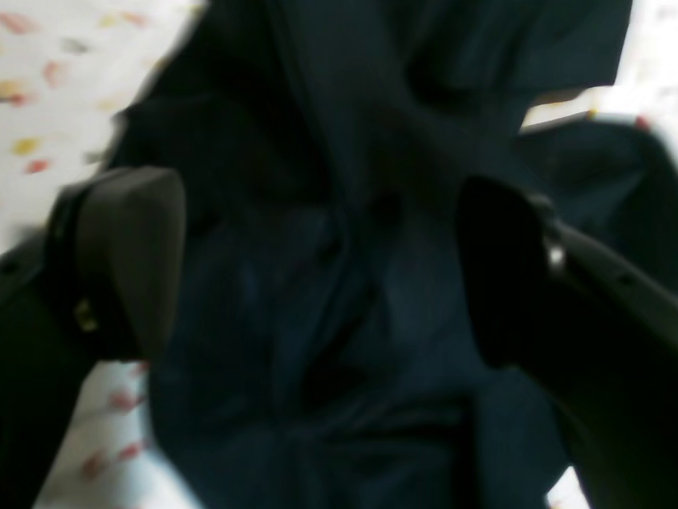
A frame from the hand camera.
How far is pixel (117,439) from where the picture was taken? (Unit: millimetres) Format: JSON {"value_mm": 215}
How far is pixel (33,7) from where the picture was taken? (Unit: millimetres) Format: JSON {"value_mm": 178}
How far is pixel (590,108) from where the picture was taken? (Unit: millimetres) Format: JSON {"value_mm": 257}
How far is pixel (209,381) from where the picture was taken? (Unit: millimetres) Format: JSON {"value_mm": 182}
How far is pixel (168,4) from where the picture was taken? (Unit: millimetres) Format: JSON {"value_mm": 191}
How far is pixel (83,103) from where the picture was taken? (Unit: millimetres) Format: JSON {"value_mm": 188}
